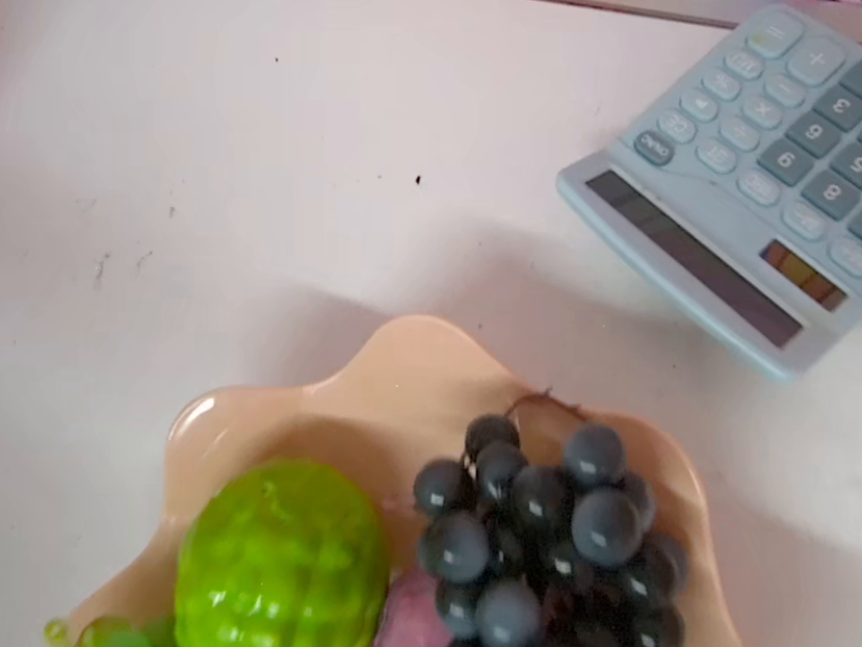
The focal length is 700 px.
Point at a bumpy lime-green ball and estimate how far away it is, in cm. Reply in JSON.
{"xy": [282, 576], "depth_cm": 22.4}
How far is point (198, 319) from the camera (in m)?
0.366
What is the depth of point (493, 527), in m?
0.213
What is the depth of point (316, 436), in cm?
28.3
